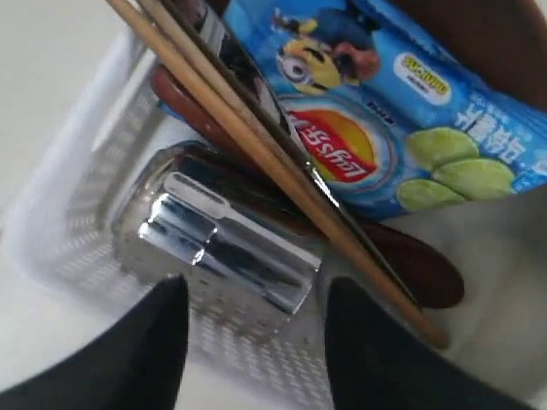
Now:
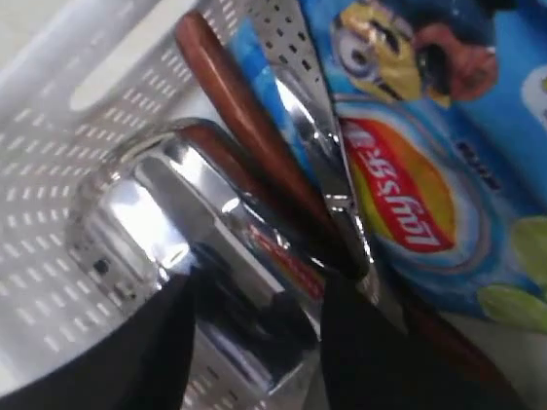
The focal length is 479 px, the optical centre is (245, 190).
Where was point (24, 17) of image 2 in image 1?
[14, 55]
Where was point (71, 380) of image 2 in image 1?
on the gripper
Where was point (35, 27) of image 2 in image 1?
[24, 63]
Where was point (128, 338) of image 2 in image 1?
on the gripper
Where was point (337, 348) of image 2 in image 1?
on the gripper
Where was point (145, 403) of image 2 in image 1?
on the gripper
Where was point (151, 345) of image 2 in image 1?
on the gripper
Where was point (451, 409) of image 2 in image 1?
on the gripper
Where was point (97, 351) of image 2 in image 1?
on the gripper
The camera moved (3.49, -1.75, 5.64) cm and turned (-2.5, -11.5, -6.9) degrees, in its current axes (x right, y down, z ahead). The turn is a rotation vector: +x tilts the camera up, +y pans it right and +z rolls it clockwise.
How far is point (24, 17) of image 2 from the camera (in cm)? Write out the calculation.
In image 1: (14, 55)
Lens distortion: small
Corrected for the turn = (14, 55) rotated by (2.5, 11.5, 6.9) degrees = (138, 22)
Parallax in x = 138 - 24 = 114 px
Pixels from centre = 138 - 245 = -107 px
Depth = (focal length · move right - pixels from centre · move ahead) / parallax = (479 · 3.49 - (-107) · 5.64) / 114 = (1671.71 - (-603.48)) / 114 = 2275.19 / 114 = 20.0 cm
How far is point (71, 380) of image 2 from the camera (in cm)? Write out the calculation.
In image 1: it moves with the camera, so can't triangulate
Depth ≈ 6.9 cm
